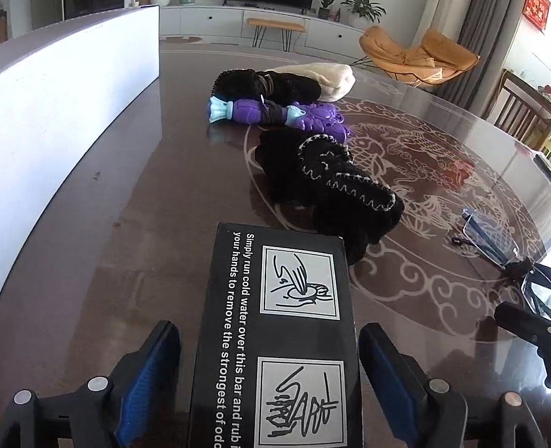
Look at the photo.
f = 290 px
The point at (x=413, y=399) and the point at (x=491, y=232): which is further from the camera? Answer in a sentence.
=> Out of the point at (x=413, y=399) and the point at (x=491, y=232), the one further from the camera is the point at (x=491, y=232).
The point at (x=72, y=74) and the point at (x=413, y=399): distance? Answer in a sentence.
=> Taking depth into account, the point at (x=72, y=74) and the point at (x=413, y=399) are 10.0 in apart.
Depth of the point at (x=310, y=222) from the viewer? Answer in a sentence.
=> The point at (x=310, y=222) appears at a camera distance of 7.0 in.
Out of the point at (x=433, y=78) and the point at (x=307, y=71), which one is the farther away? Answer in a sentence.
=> For the point at (x=433, y=78) versus the point at (x=307, y=71), the deeper object is the point at (x=433, y=78).
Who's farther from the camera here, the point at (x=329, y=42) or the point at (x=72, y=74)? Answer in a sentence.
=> Seen from the camera, of the point at (x=329, y=42) and the point at (x=72, y=74) the further one is the point at (x=329, y=42).
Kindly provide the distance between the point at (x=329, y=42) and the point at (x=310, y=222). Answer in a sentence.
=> The straight-line distance between the point at (x=329, y=42) and the point at (x=310, y=222) is 108.8 in.
